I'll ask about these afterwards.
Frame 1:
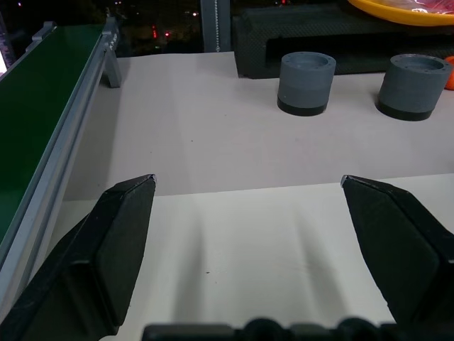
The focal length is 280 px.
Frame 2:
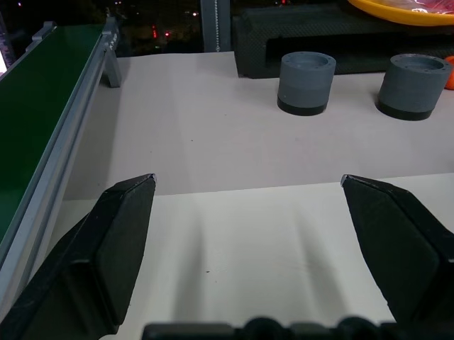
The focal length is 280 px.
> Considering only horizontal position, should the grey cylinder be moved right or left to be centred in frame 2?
Left.
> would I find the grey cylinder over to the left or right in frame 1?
Right.
